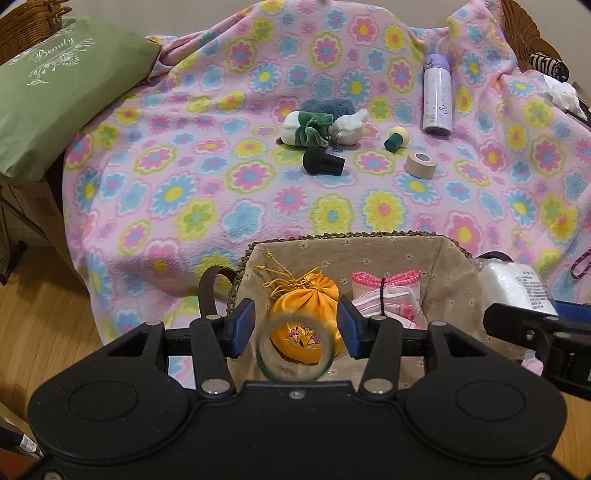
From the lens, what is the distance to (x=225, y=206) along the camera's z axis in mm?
319

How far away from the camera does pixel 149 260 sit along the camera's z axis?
0.282 meters

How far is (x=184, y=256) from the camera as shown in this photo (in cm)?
28.6

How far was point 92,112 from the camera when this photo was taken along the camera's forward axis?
338 mm

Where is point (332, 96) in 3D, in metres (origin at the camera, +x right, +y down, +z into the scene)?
(0.070, -0.293, 0.502)

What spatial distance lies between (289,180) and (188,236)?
0.148 metres

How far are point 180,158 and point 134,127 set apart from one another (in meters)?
0.151

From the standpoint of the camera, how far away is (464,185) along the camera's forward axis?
0.360 metres

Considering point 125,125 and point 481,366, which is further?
point 125,125

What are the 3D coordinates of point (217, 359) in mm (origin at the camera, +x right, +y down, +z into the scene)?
(-23, 34, 72)

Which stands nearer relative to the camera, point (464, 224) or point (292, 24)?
point (464, 224)

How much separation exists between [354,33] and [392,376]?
60.0 centimetres

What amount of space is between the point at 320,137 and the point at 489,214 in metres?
0.276

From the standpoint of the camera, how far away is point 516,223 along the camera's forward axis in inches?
12.27

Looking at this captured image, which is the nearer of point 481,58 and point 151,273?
point 151,273

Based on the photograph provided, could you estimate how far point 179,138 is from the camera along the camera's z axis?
429 mm

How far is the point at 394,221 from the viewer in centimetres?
30.8

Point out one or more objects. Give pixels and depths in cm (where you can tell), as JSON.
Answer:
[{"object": "white pack", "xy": [517, 284]}, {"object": "woven basket", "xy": [449, 242], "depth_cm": 27.3}, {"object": "pink folded cloth", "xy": [389, 292], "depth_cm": 24.3}, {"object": "green pillow", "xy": [63, 92]}, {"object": "orange satin drawstring pouch", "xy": [308, 332], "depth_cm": 24.4}, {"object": "purple flask", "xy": [438, 98], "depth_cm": 45.0}]
